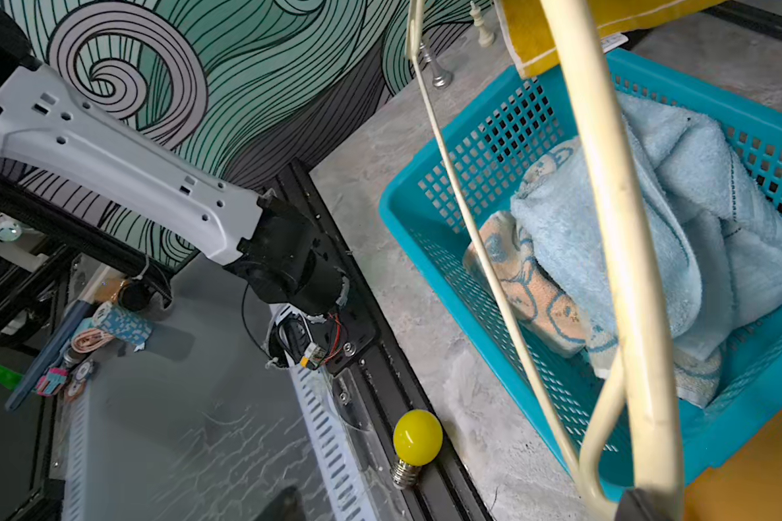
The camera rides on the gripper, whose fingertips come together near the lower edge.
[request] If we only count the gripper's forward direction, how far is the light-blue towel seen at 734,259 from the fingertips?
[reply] ~0.259 m
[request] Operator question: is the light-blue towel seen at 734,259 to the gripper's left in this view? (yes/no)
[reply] no
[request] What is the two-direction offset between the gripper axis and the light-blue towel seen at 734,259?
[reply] right: 0.222 m; down: 0.070 m
